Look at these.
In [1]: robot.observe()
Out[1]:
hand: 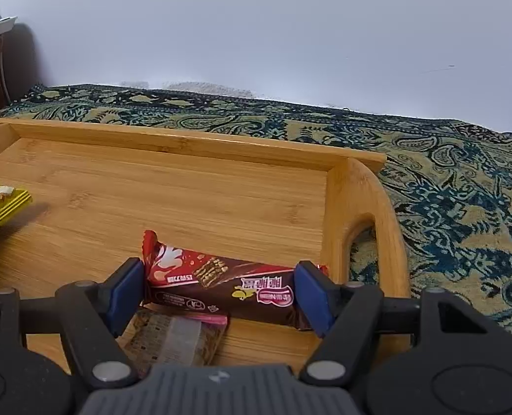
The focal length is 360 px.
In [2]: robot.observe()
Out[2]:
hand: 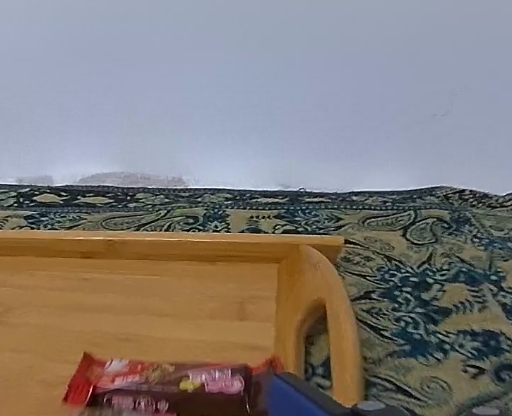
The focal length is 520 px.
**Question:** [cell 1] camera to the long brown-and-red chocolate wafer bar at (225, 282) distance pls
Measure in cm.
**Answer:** Its depth is about 14.1 cm.

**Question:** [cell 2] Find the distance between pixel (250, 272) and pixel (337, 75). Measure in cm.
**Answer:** My estimate is 28.9 cm.

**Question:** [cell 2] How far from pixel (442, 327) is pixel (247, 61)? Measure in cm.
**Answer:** That's roughly 34.8 cm.

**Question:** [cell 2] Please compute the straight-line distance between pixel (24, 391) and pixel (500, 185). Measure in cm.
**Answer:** My estimate is 54.6 cm.

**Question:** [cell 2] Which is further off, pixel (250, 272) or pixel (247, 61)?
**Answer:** Pixel (247, 61) is further.

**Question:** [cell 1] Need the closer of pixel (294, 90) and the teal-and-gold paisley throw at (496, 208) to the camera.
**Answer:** Pretty sure it's the teal-and-gold paisley throw at (496, 208).

